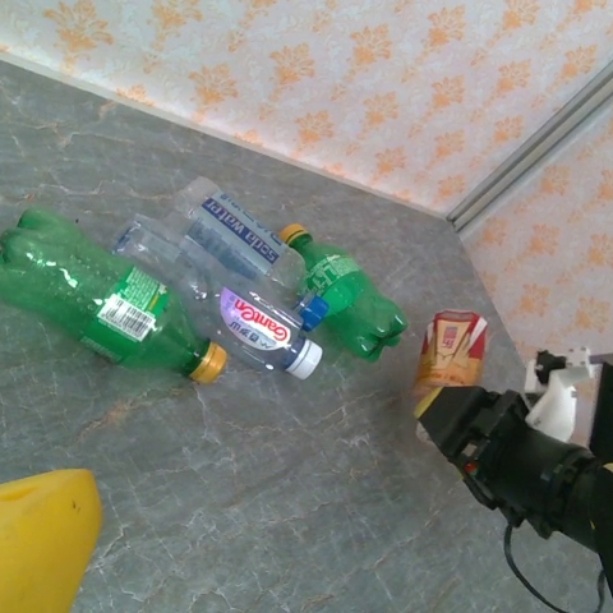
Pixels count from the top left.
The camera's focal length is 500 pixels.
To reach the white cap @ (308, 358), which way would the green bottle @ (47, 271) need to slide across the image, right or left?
right
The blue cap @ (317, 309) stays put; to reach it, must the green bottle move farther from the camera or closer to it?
farther
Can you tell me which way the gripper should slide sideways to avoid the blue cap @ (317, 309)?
right
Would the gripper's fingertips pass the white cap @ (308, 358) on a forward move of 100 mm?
no
